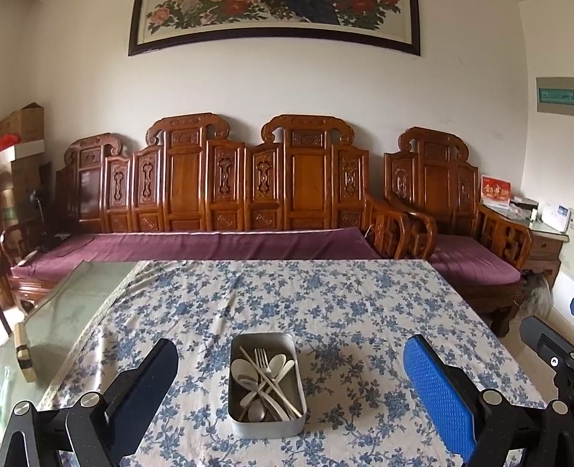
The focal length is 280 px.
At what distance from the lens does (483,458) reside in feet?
0.123

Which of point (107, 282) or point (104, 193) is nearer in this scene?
point (107, 282)

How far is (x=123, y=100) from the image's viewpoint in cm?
142.3

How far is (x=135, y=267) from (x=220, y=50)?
1.292 m

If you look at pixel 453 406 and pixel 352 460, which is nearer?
pixel 453 406

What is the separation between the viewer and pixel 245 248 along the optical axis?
4.278ft

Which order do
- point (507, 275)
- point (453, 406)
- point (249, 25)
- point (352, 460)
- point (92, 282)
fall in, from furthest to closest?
point (249, 25) → point (507, 275) → point (92, 282) → point (352, 460) → point (453, 406)

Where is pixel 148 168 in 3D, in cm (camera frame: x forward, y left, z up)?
(151.2, 82.2, 40.5)

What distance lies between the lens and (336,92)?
4.811 ft

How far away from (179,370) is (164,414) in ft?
0.365

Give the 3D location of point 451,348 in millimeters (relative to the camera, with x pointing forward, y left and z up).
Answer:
(531, -382, -258)

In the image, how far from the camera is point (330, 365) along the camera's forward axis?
511 mm

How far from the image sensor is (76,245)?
1.341 m

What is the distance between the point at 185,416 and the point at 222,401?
0.242 ft

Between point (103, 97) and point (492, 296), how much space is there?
8.252 ft

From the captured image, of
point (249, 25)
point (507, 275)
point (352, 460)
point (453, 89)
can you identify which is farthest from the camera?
point (453, 89)

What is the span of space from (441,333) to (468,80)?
173.7cm

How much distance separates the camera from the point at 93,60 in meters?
1.297

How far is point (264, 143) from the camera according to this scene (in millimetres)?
1516

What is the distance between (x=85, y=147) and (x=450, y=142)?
7.716 feet

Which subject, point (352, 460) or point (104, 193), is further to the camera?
point (104, 193)

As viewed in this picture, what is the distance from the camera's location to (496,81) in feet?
4.512

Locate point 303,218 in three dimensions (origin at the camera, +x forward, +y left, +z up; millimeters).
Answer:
(1564, -89, 83)
